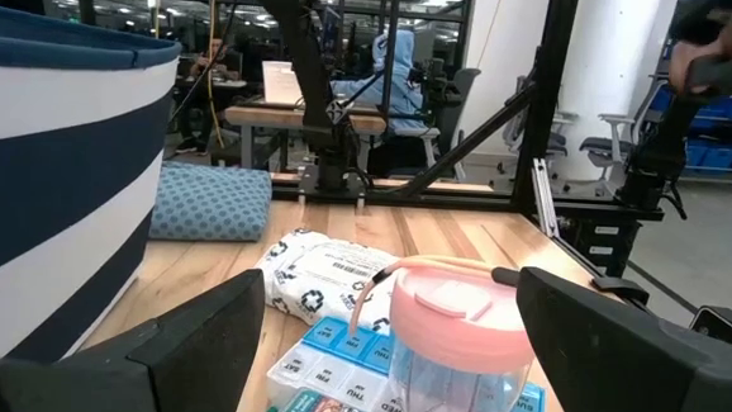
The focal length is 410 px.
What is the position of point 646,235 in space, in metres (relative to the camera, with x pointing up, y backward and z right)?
(-0.236, -3.328, 2.264)

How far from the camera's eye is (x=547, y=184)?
0.750m

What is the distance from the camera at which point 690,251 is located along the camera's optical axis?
3049 mm

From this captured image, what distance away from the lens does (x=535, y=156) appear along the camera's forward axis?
75.8cm

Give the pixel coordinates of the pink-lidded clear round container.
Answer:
[457,345]

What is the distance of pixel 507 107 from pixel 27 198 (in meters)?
0.707

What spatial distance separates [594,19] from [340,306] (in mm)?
4222

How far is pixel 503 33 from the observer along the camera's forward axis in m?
4.117

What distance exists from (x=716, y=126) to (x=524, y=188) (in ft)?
15.861

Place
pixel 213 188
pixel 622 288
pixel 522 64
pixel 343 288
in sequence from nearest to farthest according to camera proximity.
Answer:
pixel 343 288 → pixel 622 288 → pixel 213 188 → pixel 522 64

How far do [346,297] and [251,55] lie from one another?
147.37 inches

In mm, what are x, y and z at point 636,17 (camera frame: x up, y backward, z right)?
(1630, -3604, 2335)

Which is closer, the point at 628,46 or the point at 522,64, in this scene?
the point at 628,46

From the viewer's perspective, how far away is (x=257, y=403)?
0.305 metres

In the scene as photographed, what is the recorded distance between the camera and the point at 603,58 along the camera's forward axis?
12.077 ft

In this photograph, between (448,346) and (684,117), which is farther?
(684,117)

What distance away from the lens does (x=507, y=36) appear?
4.114m

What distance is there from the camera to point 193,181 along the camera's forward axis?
0.604m
